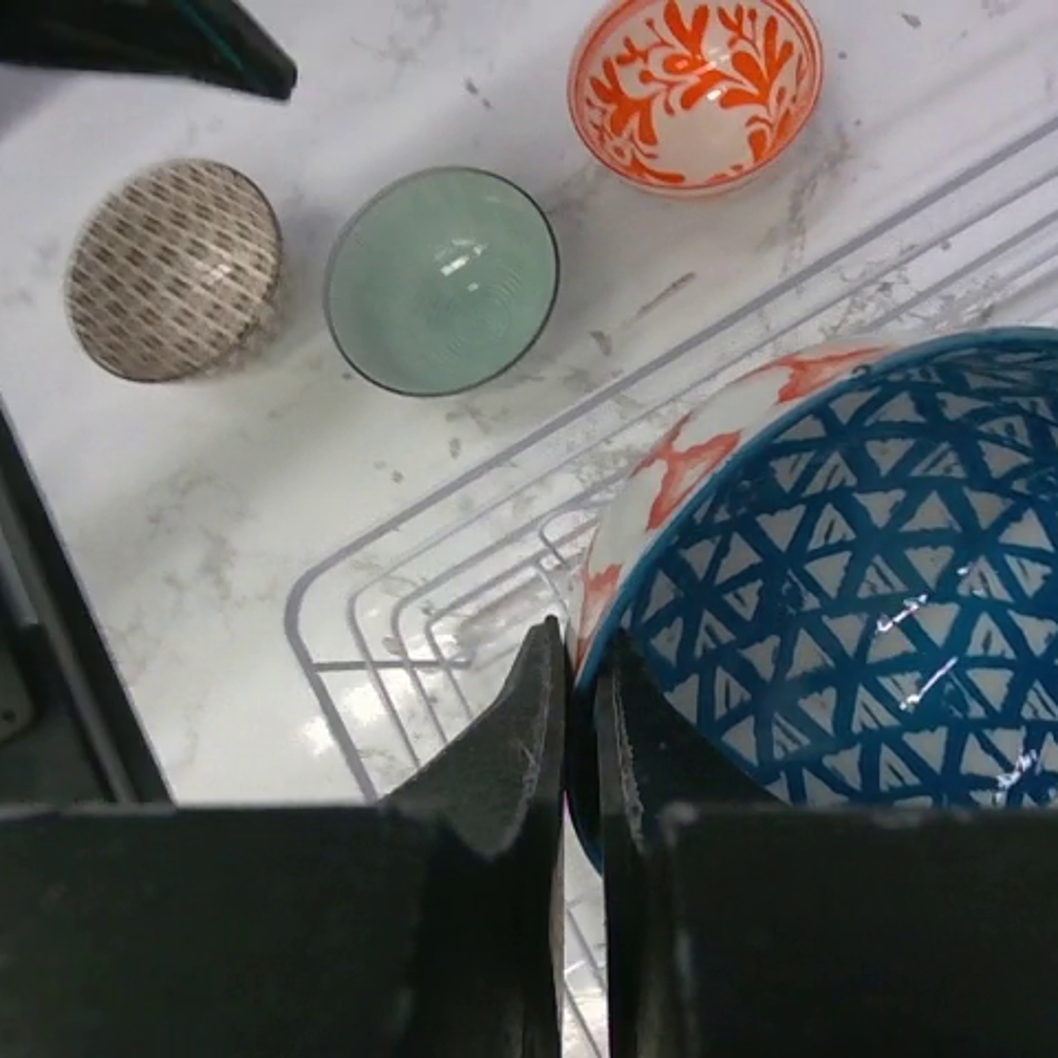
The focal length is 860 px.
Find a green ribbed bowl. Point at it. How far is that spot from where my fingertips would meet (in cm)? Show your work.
Where the fingertips would meet: pixel (586, 651), depth ~ 14.9 cm
Green ribbed bowl: pixel (441, 274), depth ~ 43.8 cm
Forward = object depth - fingertip depth = 43.8 - 14.9 = 28.9 cm
Right of the fingertips ~ -7.7 cm
Down from the fingertips ~ -15.1 cm
Total distance = sqrt(forward**2 + right**2 + down**2) = sqrt(28.9**2 + (-7.7)**2 + (-15.1)**2) = 33.5 cm
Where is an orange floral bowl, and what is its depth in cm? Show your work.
Location: (693, 93)
Edge pixels: (569, 98), (816, 98)
Size in the image = 816 - 569 = 247 px
Real size ~ 11.2 cm
Distance = focal length * real size / size in the image = 860 * 11.2 / 247 = 39.0 cm
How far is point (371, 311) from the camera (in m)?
0.421
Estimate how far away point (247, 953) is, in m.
0.031
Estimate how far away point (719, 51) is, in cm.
42.3
